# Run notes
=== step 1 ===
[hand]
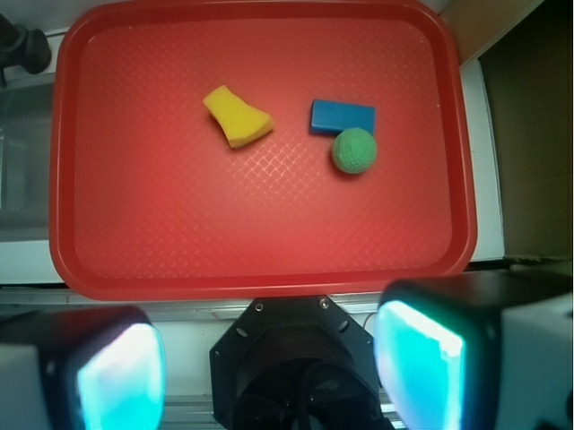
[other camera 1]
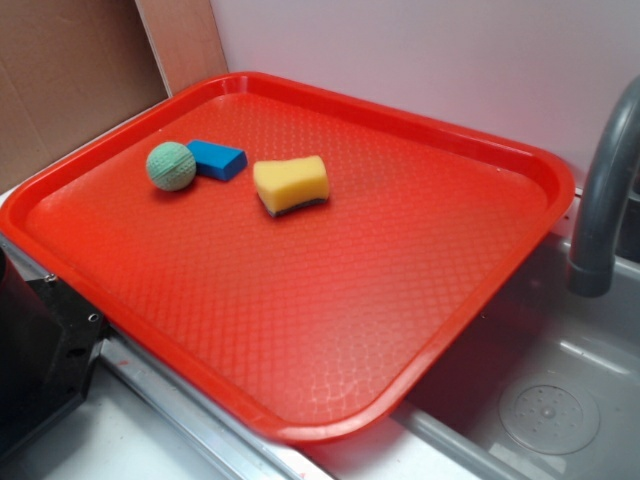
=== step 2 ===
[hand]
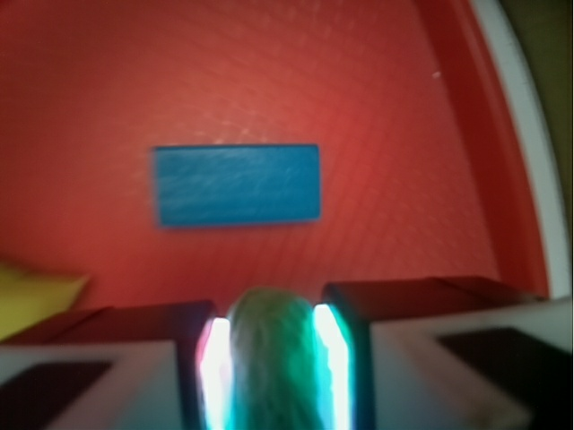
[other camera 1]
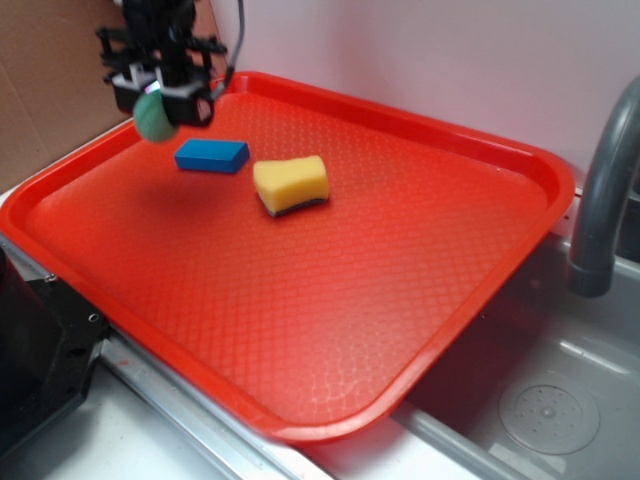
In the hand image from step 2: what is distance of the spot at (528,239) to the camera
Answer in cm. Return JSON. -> {"answer_cm": 13}
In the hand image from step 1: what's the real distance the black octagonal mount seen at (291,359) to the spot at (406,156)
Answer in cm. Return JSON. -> {"answer_cm": 22}
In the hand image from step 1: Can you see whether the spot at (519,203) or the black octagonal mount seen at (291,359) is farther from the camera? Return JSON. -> {"answer": "spot at (519,203)"}
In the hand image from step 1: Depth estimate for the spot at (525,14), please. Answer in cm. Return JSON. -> {"answer_cm": 20}
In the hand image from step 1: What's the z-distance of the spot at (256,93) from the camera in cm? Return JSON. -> {"answer_cm": 29}
